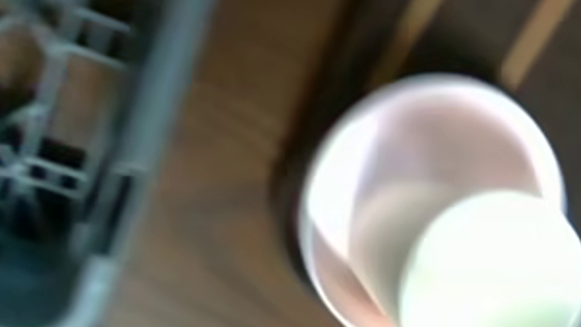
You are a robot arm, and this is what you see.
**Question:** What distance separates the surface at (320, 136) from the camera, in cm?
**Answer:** Approximately 31.0 cm.

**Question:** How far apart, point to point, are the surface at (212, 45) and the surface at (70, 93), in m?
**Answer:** roughly 0.068 m

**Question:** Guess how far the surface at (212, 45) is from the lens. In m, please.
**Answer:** Close to 0.290 m.

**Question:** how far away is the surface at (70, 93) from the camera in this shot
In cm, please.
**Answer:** Around 26.9 cm.

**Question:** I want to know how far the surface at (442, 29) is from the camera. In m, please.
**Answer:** I'd say 0.319 m.

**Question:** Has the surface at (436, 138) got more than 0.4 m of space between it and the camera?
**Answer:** No

